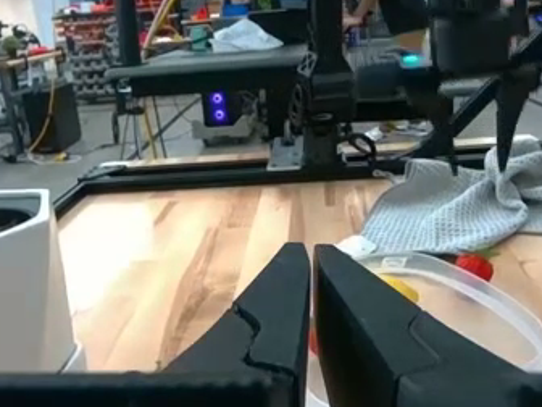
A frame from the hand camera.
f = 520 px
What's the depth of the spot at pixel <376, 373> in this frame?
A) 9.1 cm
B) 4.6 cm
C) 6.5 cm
C) 6.5 cm
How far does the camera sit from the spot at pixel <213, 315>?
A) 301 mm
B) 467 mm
B) 467 mm
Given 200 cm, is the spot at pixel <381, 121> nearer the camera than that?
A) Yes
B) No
A) Yes
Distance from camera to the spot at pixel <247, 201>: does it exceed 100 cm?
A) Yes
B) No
B) No
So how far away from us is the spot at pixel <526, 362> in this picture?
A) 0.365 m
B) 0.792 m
A) 0.365 m
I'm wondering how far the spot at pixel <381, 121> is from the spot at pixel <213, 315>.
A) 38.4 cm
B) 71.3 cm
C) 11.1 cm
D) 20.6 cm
B) 71.3 cm
